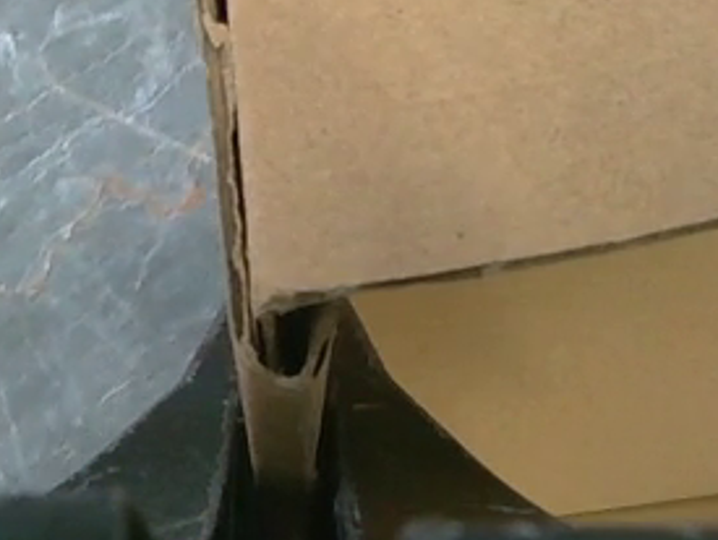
Tell me the distance from the viewpoint to the surface at 361,416. Tell me briefly.
Depth: 99 mm.

Figure out whether the surface at 199,74 or the surface at 659,212 is nearer the camera. Tell me briefly.
The surface at 659,212, it seems.

How far does the camera sit from the surface at 306,431? Tell me briefly.
It's 95 mm away.

What depth does the camera see the surface at 510,157 at? Tell me briefly.
87 mm from the camera.

Compute the depth of the surface at 398,14 in camera coordinates. Tell me briefly.
About 97 mm from the camera.

Let me know the depth of the surface at 395,444. Tell me briefly.
Depth: 93 mm.

How much is the distance from the surface at 659,212 to the surface at 199,74? Tell me briefly.
They're about 232 mm apart.

